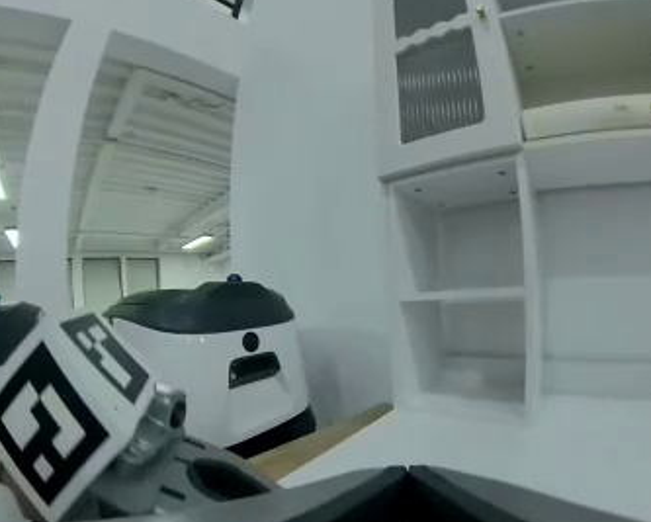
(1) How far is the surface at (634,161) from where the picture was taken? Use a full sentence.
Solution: Looking through the camera, the surface at (634,161) is about 36.3 centimetres away.
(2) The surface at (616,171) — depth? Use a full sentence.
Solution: The camera is separated from the surface at (616,171) by 41.7 centimetres.
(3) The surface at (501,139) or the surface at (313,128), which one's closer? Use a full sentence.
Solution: Of the two, the surface at (313,128) and the surface at (501,139), the one nearest the camera is the surface at (501,139).
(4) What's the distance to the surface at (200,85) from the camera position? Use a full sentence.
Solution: Seen from the camera, the surface at (200,85) lies at a depth of 176.0 centimetres.
